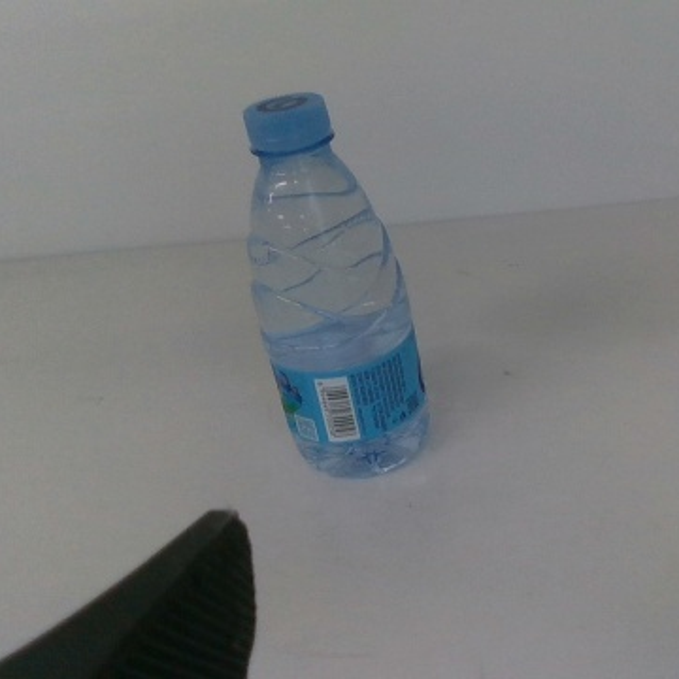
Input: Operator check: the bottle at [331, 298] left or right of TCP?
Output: From the hand's current position, the bottle at [331, 298] is to the left.
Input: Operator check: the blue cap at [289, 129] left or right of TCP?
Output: From the hand's current position, the blue cap at [289, 129] is to the left.
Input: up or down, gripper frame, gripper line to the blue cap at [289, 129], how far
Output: In the gripper frame, the vertical correction needed to align with the blue cap at [289, 129] is 34 mm up.
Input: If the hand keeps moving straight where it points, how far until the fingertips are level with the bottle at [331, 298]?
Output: The remaining forward travel before the fingers are even with the bottle at [331, 298] is 224 mm.
